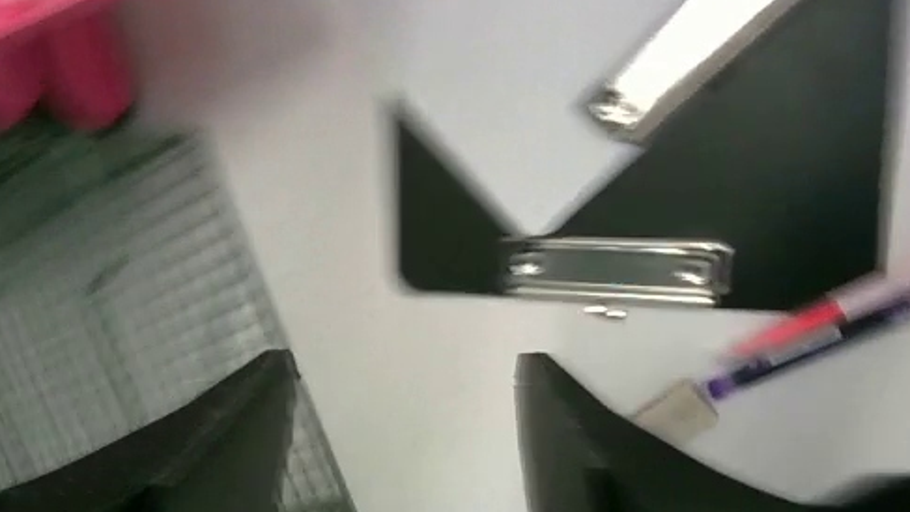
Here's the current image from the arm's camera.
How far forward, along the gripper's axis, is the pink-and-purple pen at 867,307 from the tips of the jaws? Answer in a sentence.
The gripper's remaining advance to be level with the pink-and-purple pen at 867,307 is 9.8cm.
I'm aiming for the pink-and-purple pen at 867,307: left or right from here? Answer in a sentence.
To center on the pink-and-purple pen at 867,307, the arm must translate right.
